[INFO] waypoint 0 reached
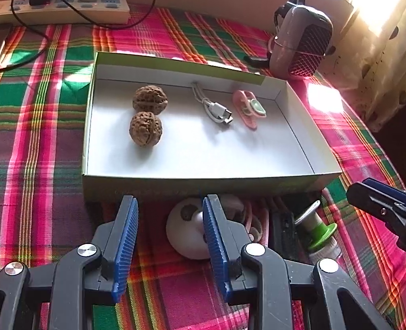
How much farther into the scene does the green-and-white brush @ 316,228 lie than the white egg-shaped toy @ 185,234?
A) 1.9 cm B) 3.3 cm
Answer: B
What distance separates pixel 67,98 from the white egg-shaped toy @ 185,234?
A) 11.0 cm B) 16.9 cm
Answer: B
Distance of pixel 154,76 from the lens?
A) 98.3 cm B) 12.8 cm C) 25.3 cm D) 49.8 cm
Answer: C
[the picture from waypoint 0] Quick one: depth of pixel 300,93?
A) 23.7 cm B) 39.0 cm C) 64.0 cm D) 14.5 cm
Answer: B
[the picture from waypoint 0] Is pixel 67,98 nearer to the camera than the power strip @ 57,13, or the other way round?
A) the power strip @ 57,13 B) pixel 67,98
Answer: B
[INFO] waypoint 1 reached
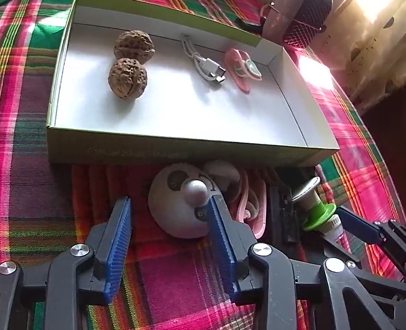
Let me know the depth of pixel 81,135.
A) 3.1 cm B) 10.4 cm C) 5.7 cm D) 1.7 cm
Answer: B
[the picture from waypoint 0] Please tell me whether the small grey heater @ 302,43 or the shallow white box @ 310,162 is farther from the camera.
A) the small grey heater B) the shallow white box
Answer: A
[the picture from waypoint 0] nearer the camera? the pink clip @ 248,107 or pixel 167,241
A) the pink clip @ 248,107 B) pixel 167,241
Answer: B
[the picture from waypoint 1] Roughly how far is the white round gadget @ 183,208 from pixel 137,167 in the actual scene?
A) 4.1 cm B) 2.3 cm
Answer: A
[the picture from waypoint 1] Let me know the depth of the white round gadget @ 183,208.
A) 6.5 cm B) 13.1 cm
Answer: B
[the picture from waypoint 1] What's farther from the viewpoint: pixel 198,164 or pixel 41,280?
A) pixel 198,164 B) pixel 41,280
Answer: A
